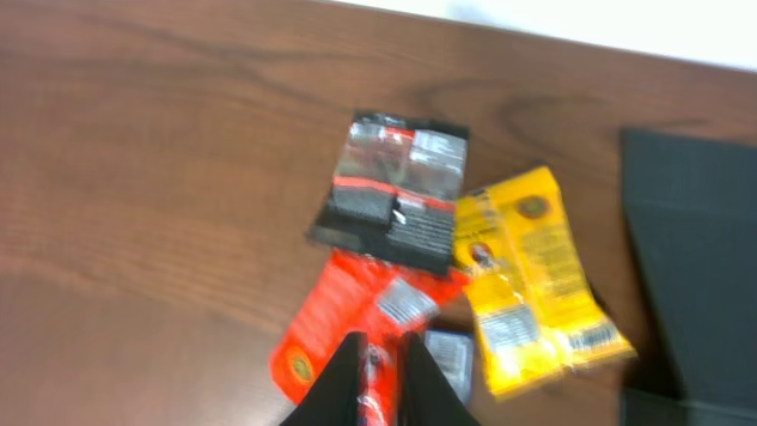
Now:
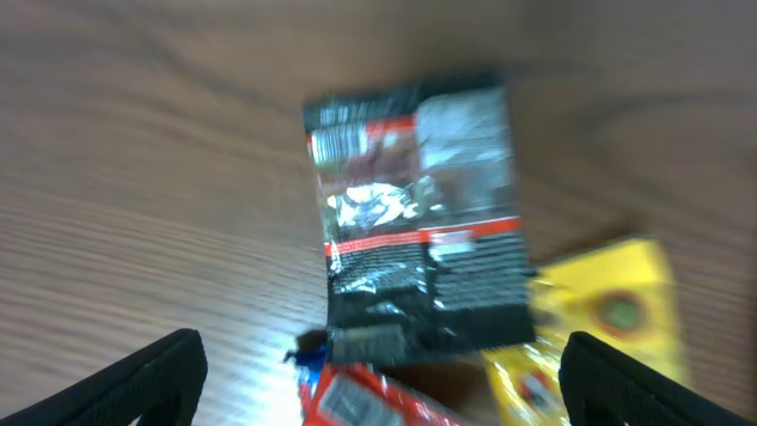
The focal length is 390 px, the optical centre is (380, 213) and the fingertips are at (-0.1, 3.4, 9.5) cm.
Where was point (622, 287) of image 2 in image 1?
[533, 194]
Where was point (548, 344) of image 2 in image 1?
[486, 227]
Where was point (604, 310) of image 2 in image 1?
[522, 206]
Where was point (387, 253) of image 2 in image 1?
[370, 192]
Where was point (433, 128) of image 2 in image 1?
[423, 141]
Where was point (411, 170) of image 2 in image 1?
[403, 155]
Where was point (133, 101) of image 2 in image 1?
[226, 98]
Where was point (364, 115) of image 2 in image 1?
[386, 122]
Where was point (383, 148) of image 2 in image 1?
[390, 141]
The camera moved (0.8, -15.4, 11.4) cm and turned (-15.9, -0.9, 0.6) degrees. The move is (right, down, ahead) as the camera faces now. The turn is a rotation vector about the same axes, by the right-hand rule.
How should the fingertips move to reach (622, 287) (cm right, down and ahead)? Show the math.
In image 1: (533, 194)
Lens distortion: small
With the camera's turn undone = (533, 194) rotated by (15.9, 0.9, -0.6) degrees = (548, 79)
Disparity in y = 79 - 287 = -208 px
Pixels from centre = 79 - 213 = -134 px
Depth = (focal length × move down - pixels from centre × move ahead) / disparity = (390 × (-15.4) - (-134) × 11.4) / (-208) = (-6006 - (-1527.6)) / (-208) = -4478.4 / (-208) = 21.5 cm
Right of the camera ≈ 13.5 cm
Down from the camera ≈ 4.1 cm
Offset = (right, down, depth) - fingertips = (13.5, 4.1, 21.5) - (-0.1, 3.4, 9.5) = (13.6, 0.7, 12.0) cm
Is that point where the fingertips would close? no
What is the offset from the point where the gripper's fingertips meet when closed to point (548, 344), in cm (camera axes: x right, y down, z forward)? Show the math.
In image 1: (486, 227)
Lens distortion: small
With the camera's turn undone = (486, 227) rotated by (15.9, 0.9, -0.6) degrees = (495, 115)
Disparity in y = 115 - 344 = -229 px
Pixels from centre = 115 - 213 = -98 px
Depth = (focal length × move down - pixels from centre × move ahead) / disparity = (390 × (-15.4) - (-98) × 11.4) / (-229) = (-6006 - (-1117.2)) / (-229) = -4888.8 / (-229) = 21.3 cm
Right of the camera = (x - centre x) × depth / focal length = (548 - 380) × 21.3 / 390 = 9.2 cm
Down from the camera = (y - centre y) × depth / focal length = (344 - 213) × 21.3 / 390 = 7.2 cm
Offset = (right, down, depth) - fingertips = (9.2, 7.2, 21.3) - (-0.1, 3.4, 9.5) = (9.3, 3.8, 11.8) cm
Is that point where the fingertips would close? no
